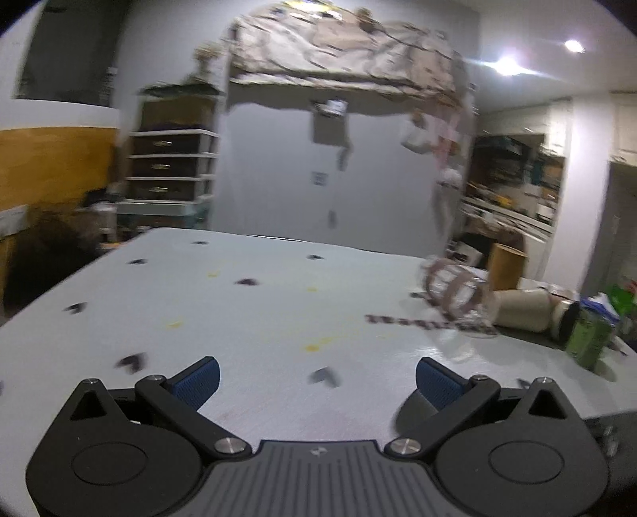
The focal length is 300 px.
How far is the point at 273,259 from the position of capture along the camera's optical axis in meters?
0.57

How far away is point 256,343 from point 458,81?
141.7 cm

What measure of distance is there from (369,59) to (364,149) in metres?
0.42

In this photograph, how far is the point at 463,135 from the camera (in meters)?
1.11

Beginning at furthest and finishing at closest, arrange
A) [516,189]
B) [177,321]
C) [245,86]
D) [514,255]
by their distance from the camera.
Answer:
[516,189], [245,86], [514,255], [177,321]

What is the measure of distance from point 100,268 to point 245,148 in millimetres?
937

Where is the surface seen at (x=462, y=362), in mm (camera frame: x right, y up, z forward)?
(179, -89, 332)

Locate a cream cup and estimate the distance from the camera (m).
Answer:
(522, 304), 0.399 m

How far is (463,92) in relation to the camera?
1022 millimetres

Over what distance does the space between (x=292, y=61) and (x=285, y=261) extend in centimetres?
97.8

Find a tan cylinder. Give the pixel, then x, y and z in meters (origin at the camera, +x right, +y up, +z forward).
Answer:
(508, 264), at (0.332, 0.046, 0.442)

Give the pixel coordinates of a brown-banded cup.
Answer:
(458, 290)

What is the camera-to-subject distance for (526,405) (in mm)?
63

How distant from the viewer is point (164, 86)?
2.835ft

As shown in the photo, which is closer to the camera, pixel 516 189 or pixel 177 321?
pixel 177 321

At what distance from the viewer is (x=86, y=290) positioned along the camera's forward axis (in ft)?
1.13

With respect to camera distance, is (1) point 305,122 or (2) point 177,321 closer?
(2) point 177,321

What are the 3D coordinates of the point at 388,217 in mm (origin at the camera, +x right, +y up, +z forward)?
(318, 330, 1289)

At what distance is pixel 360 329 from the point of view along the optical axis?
0.37 metres

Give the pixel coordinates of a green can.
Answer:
(589, 338)

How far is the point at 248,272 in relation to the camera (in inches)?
19.46
